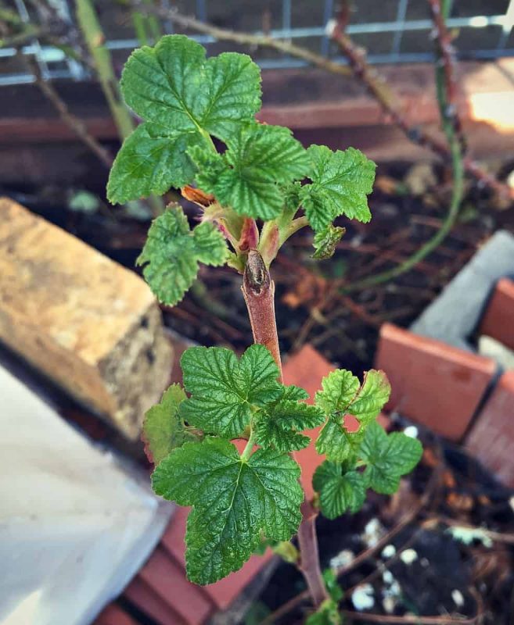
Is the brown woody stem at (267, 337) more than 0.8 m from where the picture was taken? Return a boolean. False
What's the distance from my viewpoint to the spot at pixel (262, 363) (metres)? 0.36
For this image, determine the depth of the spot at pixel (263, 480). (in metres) 0.36
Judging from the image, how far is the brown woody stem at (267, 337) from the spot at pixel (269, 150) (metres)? 0.07
